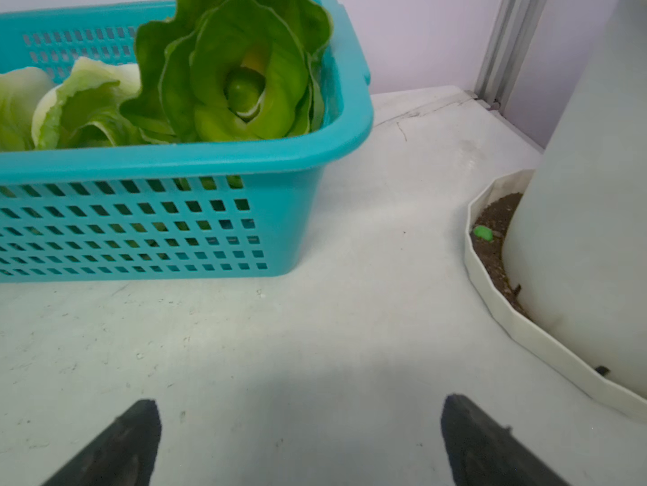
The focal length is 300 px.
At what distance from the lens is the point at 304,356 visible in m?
0.16

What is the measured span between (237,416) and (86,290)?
0.427 ft

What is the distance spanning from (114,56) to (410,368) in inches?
14.72

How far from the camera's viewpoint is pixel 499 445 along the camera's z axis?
76 millimetres

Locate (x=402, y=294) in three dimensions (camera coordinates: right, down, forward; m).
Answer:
(0.047, 0.029, 0.188)

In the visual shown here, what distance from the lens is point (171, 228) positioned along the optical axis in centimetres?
15.4

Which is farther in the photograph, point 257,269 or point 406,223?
point 406,223

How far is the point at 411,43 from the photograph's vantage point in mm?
383

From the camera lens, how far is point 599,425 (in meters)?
0.14

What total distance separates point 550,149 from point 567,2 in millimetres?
263

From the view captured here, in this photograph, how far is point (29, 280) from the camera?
0.606 feet

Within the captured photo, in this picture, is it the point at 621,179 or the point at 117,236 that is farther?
the point at 117,236

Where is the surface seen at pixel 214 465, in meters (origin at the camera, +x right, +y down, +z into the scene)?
(-0.048, 0.090, 0.128)

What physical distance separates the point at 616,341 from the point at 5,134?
0.34 metres

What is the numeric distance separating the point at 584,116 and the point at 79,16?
0.40m

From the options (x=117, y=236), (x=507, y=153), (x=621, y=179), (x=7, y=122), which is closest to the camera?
(x=621, y=179)

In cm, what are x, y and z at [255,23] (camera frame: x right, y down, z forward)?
(-3.3, -9.8, 14.3)

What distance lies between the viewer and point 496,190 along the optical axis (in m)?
0.23

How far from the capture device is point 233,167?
11.4cm

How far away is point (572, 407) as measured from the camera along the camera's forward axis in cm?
14.8

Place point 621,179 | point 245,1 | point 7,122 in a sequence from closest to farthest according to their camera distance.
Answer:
point 621,179 → point 245,1 → point 7,122

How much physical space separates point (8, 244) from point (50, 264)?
0.074ft

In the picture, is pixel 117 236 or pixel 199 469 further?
pixel 117 236
